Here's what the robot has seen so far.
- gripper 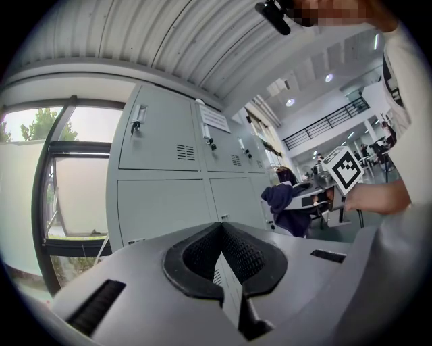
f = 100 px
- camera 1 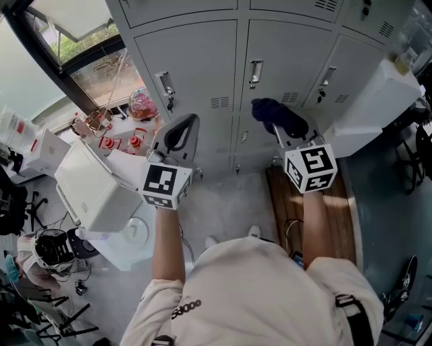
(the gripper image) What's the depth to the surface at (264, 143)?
3.48 meters.
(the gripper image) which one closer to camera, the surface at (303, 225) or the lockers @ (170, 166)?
The surface at (303, 225) is in front.
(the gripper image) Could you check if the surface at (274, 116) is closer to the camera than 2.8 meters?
no
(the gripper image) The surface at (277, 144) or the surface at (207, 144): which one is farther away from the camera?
The surface at (277, 144) is deeper.
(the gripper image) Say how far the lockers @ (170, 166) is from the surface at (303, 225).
It's about 0.40 meters.
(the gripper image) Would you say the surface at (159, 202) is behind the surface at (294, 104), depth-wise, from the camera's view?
no
